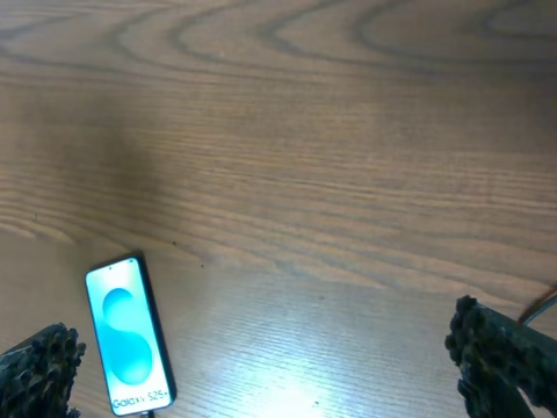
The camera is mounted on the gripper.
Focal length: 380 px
Operator: Do the fingers need to come up or go down in the wrist cam's view to aim at the phone near (139, 379)? Answer in a sentence.
Robot: To point right at the phone near (139, 379), the image-frame shift for the gripper is down.
Operator: Relative to the gripper, how far over to the left or right is the phone near (139, 379)? Answer in a sentence.
Robot: Compared with the fingertips, the phone near (139, 379) sits off to the side by 11.4cm left.
Operator: Estimate how far from the lens the phone near (139, 379) is. Tell me briefly.
Robot: The phone near (139, 379) is at a depth of 38.8cm.
